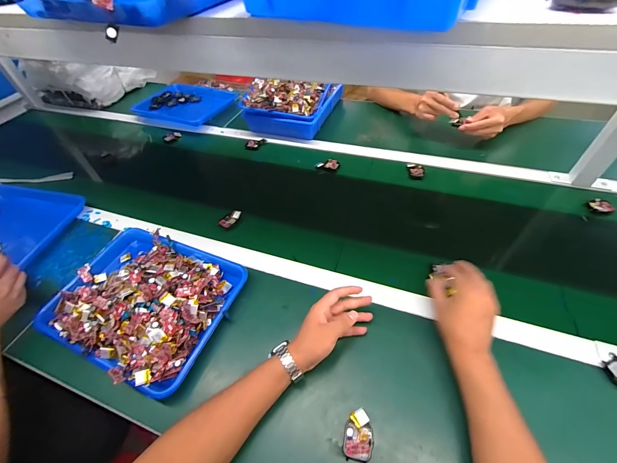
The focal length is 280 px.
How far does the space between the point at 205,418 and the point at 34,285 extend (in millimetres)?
495

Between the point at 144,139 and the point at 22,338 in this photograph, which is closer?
the point at 22,338

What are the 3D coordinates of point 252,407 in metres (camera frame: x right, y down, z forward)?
(-0.076, 0.239, 0.386)

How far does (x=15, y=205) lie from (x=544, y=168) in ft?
4.767

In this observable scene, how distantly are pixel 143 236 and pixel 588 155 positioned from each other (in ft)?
3.273

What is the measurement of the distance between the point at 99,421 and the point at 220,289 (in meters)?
0.421

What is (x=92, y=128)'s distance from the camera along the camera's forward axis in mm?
1181

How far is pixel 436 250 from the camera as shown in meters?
1.132

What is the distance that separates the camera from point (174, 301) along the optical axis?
1.625 ft

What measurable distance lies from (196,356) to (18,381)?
0.354 meters

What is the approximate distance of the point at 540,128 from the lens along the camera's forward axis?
2.624ft

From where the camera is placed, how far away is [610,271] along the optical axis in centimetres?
72.4

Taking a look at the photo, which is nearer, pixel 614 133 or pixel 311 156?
pixel 614 133

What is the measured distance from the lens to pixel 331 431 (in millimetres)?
398

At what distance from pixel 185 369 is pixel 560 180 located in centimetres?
88.3

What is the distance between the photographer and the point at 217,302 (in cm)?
53.0

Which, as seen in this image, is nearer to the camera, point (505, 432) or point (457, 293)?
point (505, 432)

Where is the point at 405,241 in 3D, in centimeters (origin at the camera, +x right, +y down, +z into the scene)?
(40.2, 4.2, 118.4)

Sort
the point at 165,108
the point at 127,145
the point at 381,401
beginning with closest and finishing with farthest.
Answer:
the point at 381,401, the point at 165,108, the point at 127,145

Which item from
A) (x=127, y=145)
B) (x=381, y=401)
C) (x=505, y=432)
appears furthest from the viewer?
(x=127, y=145)

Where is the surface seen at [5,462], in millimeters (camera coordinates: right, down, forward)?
(-522, 398, 491)

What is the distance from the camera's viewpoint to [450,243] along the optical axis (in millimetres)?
1100

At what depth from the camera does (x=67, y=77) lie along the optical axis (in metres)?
0.964
